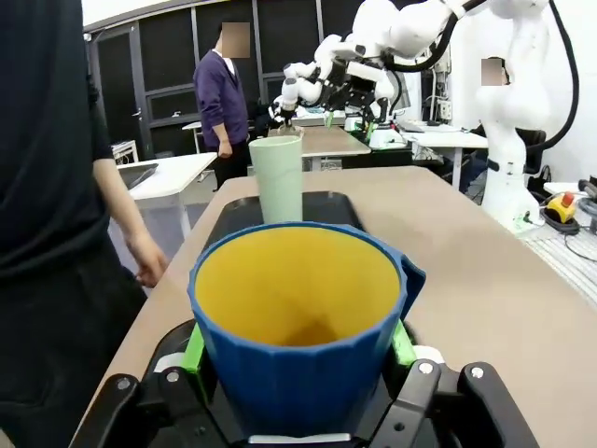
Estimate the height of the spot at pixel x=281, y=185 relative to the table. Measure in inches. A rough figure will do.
~4 inches

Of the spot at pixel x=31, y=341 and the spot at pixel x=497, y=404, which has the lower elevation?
the spot at pixel x=31, y=341

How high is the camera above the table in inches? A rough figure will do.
~10 inches

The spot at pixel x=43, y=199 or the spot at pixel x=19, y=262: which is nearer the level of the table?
the spot at pixel x=19, y=262

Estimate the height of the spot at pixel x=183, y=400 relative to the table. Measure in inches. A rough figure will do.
~7 inches

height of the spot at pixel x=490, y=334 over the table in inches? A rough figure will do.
~0 inches

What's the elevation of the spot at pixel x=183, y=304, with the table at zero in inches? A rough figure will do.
~0 inches

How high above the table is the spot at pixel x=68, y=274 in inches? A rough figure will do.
~3 inches

